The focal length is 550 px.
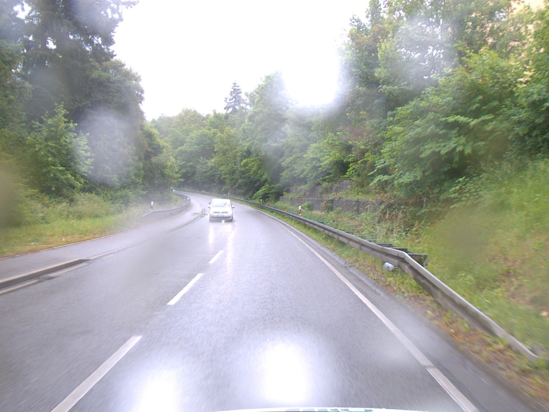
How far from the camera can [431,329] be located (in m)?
6.93

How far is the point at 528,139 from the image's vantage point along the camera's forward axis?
1384cm

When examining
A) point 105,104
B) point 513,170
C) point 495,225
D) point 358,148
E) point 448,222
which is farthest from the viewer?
point 105,104

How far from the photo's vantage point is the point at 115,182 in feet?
145

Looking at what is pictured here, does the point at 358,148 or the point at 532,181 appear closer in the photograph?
the point at 532,181

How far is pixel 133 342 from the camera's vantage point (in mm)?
6405

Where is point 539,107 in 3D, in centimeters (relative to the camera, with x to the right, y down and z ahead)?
(644, -229, 1317)

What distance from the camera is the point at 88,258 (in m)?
15.7

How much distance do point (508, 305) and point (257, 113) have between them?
66.3m

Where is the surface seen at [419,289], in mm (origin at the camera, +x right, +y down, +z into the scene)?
(2372, 1307, 8976)

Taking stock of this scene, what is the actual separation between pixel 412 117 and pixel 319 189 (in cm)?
2274

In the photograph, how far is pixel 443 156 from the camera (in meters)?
16.0

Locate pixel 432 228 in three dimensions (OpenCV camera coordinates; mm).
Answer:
(4402, 588, 15207)

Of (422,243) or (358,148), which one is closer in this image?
(422,243)

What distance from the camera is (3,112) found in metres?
31.9

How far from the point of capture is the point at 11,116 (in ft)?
104

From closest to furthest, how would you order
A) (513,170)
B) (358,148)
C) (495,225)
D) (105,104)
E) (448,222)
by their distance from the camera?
(495,225) < (513,170) < (448,222) < (358,148) < (105,104)

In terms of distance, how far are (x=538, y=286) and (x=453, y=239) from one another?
4962mm

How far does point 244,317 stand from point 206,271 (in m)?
5.63

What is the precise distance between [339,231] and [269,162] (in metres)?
55.1

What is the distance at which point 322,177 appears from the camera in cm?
4283

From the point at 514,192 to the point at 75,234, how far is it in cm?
1612

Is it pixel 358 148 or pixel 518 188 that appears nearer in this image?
pixel 518 188
